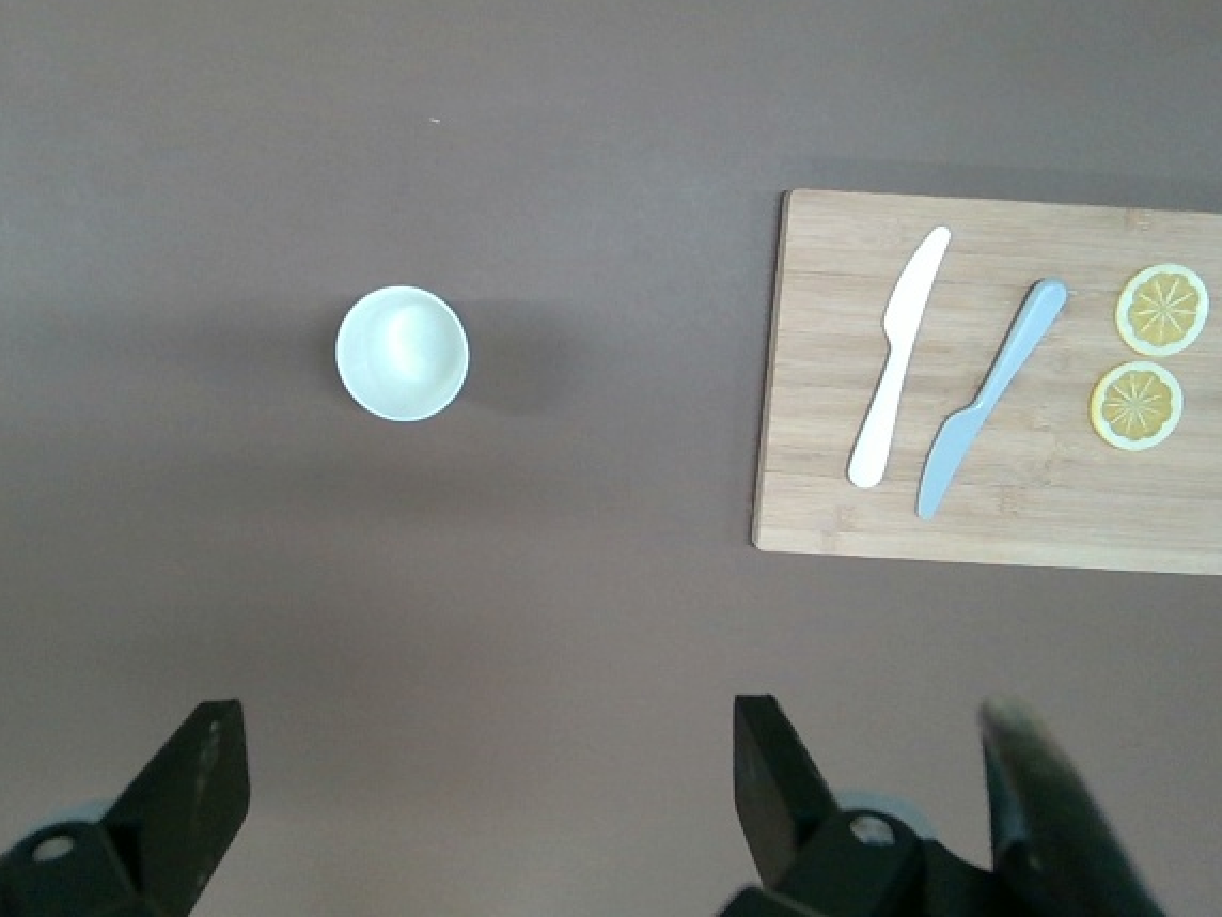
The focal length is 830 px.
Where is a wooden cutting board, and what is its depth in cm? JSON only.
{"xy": [1052, 469], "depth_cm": 54.1}
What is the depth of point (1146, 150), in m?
0.52
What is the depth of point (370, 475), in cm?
56.2
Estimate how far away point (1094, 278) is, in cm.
52.4
